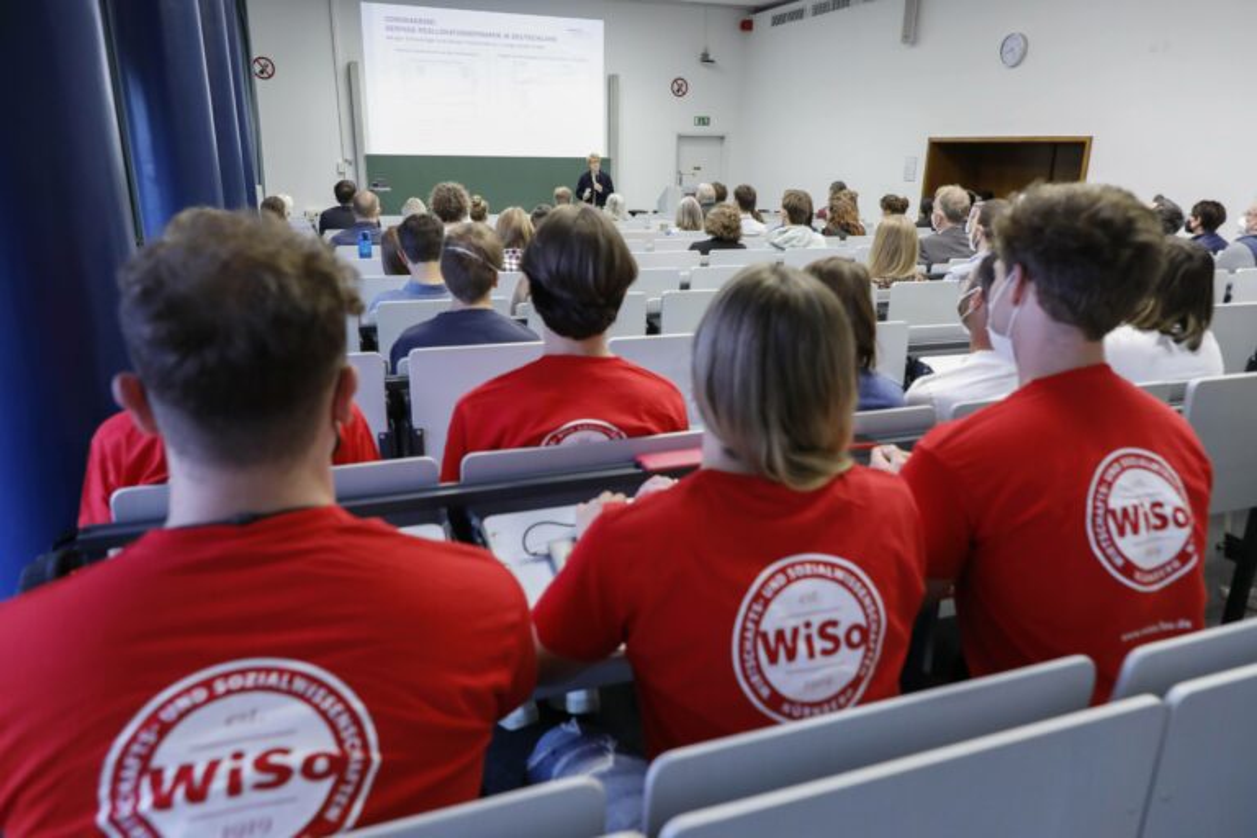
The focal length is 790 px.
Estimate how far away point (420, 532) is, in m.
1.46
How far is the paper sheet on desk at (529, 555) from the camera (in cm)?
146.1
